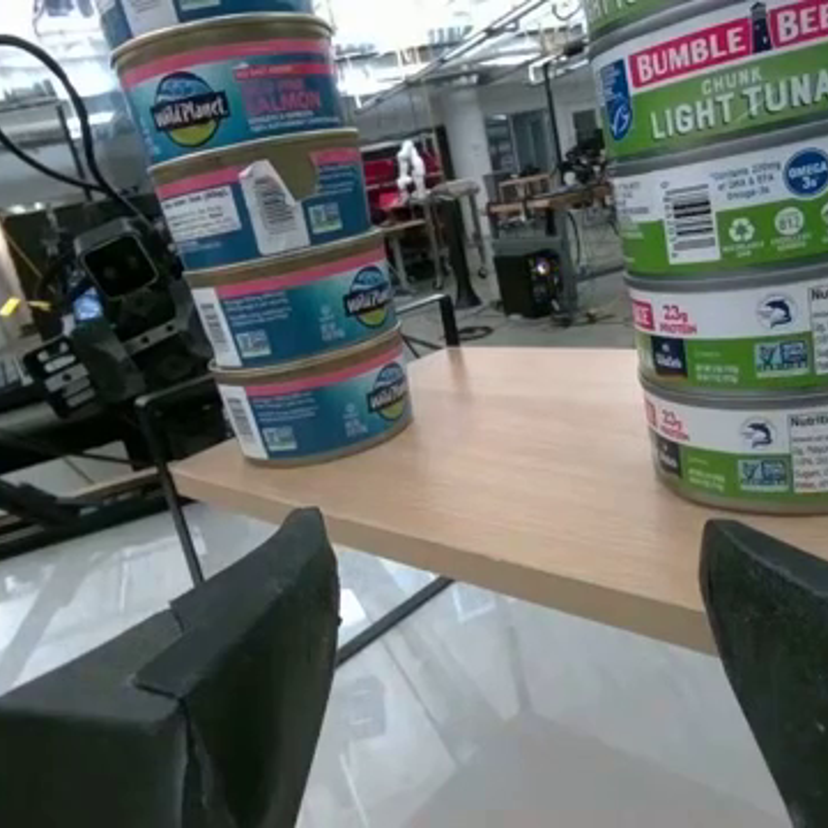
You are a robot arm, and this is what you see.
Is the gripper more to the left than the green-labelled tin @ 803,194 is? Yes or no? yes
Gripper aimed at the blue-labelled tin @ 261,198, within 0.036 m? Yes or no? no
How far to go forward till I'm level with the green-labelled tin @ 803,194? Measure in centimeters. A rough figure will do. approx. 8 cm
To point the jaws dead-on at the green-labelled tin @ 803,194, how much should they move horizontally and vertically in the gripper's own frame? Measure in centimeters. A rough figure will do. 7 cm right / 4 cm up
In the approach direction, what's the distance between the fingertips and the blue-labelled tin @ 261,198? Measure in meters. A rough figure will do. approx. 0.19 m
